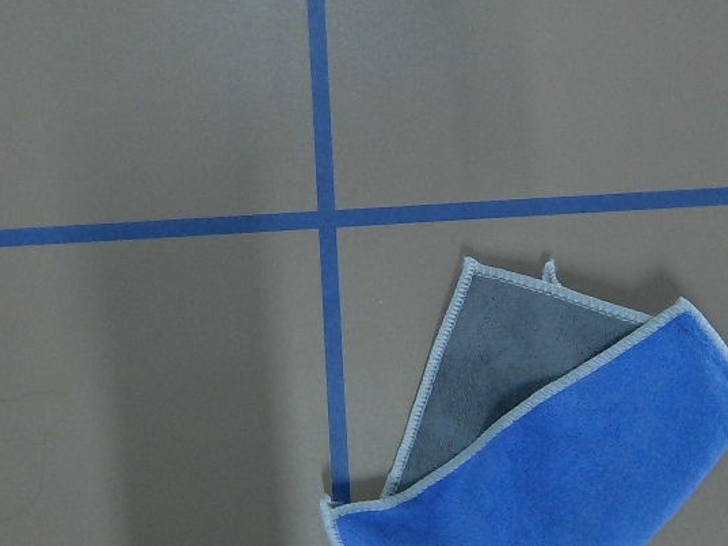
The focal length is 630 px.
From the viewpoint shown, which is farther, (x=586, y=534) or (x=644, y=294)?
(x=644, y=294)

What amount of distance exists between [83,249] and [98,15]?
0.14 m

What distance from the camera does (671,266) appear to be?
357 millimetres

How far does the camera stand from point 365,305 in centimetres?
35.8

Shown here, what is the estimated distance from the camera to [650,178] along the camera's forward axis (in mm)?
356

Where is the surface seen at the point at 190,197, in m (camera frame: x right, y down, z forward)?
(-0.099, -0.043, 0.357)

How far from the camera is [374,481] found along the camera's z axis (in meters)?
0.36

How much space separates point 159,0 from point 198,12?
0.078ft

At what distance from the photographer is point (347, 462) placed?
0.36m

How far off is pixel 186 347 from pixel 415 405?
5.29 inches

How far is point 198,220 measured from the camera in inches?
14.05

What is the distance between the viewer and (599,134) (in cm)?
35.6

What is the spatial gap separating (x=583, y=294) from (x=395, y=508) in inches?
6.28

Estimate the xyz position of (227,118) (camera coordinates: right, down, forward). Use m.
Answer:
(-0.078, -0.088, 0.356)

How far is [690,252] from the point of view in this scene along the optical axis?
1.171 feet

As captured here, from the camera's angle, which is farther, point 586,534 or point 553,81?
point 553,81

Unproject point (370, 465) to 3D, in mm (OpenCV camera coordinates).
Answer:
(4, 110, 359)

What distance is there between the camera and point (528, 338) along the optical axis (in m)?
0.35

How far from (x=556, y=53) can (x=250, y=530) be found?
12.71 inches

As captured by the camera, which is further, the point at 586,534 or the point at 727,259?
the point at 727,259

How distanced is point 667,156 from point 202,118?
10.45 inches
